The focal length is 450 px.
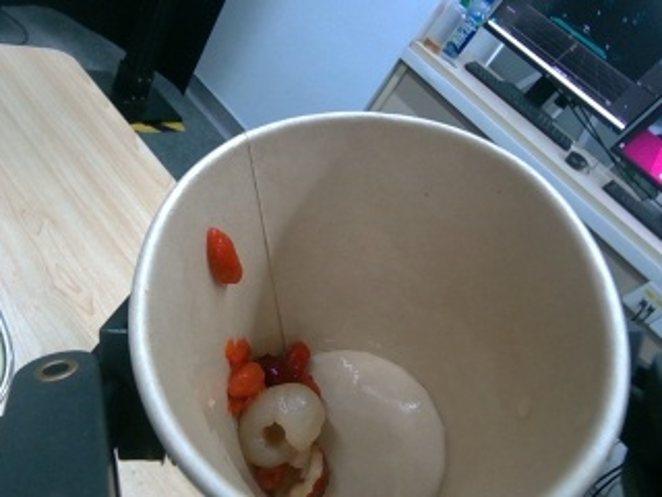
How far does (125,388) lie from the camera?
6.9 centimetres

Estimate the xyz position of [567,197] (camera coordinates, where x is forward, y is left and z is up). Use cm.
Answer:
(117.1, -60.2, 12.9)

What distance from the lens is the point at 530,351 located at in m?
0.089

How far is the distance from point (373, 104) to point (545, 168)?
0.572m

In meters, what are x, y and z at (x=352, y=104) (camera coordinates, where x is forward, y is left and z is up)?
(1.520, -0.072, 0.485)

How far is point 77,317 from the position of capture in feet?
1.237

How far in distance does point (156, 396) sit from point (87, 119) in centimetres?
59.9

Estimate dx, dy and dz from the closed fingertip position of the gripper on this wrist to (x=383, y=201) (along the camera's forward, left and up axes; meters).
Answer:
(0.003, -0.010, 0.018)

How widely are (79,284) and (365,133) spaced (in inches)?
15.16

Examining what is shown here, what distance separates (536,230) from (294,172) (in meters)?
0.053

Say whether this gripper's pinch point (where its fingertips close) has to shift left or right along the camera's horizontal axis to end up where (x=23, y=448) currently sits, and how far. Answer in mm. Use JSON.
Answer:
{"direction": "left", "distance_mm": 39}

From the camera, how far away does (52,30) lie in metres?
1.602

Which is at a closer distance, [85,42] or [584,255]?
[584,255]

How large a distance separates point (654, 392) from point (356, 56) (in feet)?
5.050

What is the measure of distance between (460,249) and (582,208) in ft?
4.019

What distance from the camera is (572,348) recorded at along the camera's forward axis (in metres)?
0.077

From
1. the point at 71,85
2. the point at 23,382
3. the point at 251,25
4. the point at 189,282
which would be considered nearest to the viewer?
the point at 23,382

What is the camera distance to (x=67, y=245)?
418 millimetres

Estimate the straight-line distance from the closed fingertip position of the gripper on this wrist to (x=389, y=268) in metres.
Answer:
0.024

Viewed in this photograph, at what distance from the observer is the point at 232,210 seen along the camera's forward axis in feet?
0.310

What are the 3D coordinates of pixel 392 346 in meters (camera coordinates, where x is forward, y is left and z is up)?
(0.152, -0.020, -0.033)

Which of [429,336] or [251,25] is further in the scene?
[251,25]

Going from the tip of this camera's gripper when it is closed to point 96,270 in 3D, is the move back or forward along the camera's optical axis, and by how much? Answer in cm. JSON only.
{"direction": "forward", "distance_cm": 30.5}

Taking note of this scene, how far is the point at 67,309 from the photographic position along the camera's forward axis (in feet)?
1.234

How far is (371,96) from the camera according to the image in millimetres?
1478

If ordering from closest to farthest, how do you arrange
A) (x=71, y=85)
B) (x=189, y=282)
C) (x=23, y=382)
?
(x=23, y=382) < (x=189, y=282) < (x=71, y=85)

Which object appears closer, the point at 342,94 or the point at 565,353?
the point at 565,353
